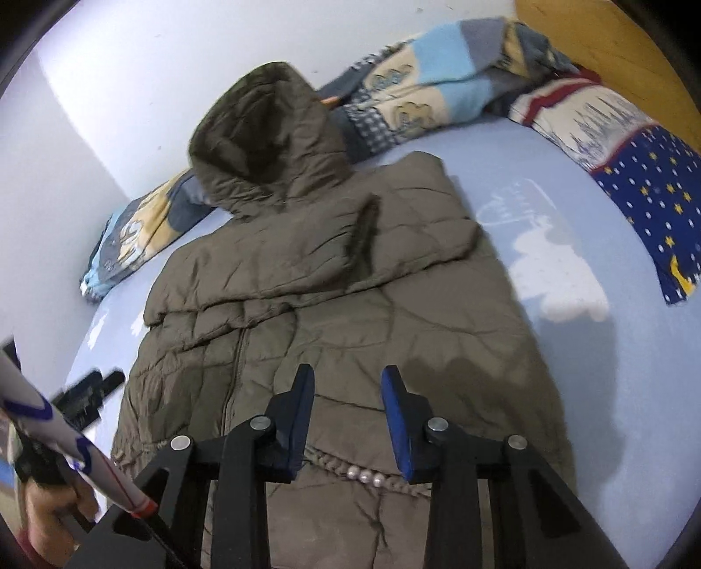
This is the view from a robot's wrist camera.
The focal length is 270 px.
Depth comparison of pixel (x=271, y=307) and pixel (x=546, y=156): the farther is pixel (x=546, y=156).
In this photo, of pixel (x=488, y=204) and pixel (x=348, y=328), the more distant one is pixel (x=488, y=204).
Pixel (x=271, y=307) and pixel (x=278, y=253) sit about 5.7 cm from each other.
By my estimate, pixel (x=278, y=253) is 27.0 cm from the camera.
